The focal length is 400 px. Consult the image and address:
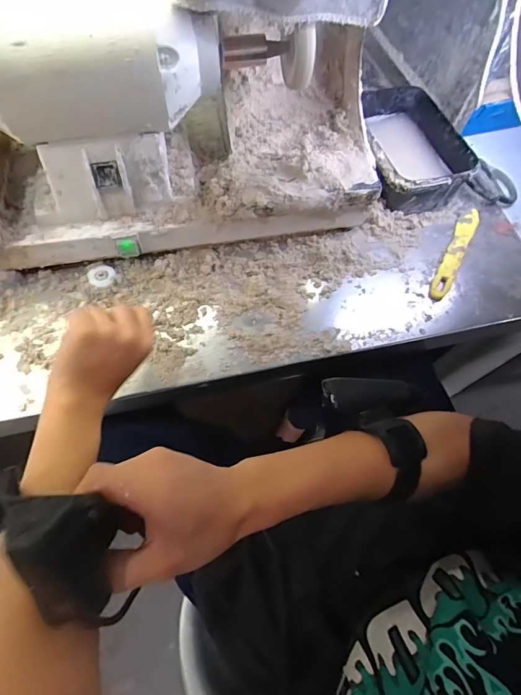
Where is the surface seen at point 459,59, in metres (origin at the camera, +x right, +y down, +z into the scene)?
(0.290, -0.419, 0.580)

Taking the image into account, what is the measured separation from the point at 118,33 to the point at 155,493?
1.200 ft

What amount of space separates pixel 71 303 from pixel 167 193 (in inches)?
6.97

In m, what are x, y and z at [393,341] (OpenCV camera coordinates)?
(0.159, -0.008, 0.490)

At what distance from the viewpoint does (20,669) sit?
19.9 cm

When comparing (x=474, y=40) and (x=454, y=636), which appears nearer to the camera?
(x=454, y=636)

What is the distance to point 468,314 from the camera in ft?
1.711

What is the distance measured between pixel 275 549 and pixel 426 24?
796mm

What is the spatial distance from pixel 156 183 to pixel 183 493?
0.339m

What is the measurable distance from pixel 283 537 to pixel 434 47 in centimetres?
74.6

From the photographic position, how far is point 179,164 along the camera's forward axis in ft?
1.534

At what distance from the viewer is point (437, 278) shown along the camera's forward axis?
531mm

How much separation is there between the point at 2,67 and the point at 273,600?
1.788ft

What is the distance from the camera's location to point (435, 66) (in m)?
0.640

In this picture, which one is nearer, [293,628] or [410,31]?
[293,628]

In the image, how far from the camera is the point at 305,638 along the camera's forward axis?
38.4 cm

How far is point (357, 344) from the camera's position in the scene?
483 mm

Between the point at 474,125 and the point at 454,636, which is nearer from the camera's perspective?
the point at 454,636

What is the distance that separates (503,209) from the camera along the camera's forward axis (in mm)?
616

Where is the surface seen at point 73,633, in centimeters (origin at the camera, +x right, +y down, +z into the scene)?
(-10.0, 15.2, 21.9)

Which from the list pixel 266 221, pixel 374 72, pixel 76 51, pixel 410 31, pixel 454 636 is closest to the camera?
pixel 454 636

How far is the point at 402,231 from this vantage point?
561mm

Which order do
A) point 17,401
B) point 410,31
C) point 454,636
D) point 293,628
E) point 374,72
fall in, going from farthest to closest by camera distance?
1. point 374,72
2. point 410,31
3. point 17,401
4. point 293,628
5. point 454,636
